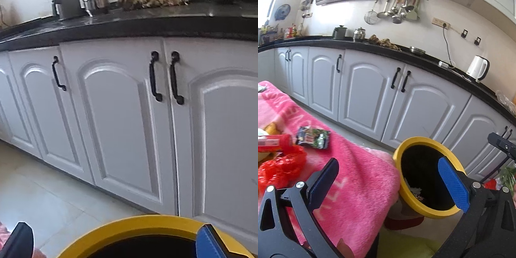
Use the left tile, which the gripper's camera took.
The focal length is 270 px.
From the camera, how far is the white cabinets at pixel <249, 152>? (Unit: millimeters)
Approximately 571 mm.
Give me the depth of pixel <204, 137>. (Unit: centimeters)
Approximately 64.1 cm.
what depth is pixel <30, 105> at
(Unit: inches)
Approximately 45.7 in.
